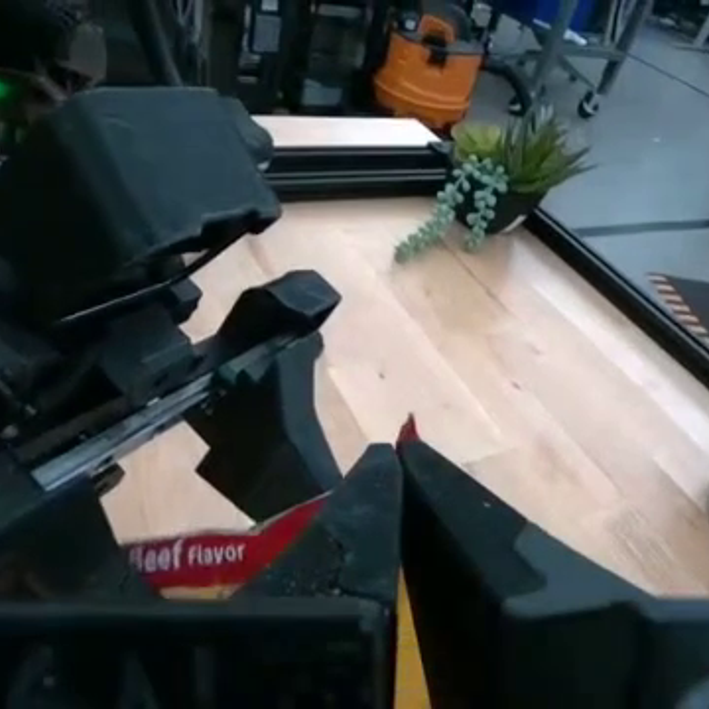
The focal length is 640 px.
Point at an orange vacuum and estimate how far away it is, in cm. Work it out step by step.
Pixel: (426, 77)
Edges: (388, 50), (473, 81)
Apparent size = √((473 − 388)² + (81 − 50)²) = 90 px
Physical size ≈ 41.6 cm
Depth = focal length × physical size / apparent size = 640 × 41.6 / 90 = 295.8 cm
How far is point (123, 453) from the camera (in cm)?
16.6
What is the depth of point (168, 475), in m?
0.338
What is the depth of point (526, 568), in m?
0.063
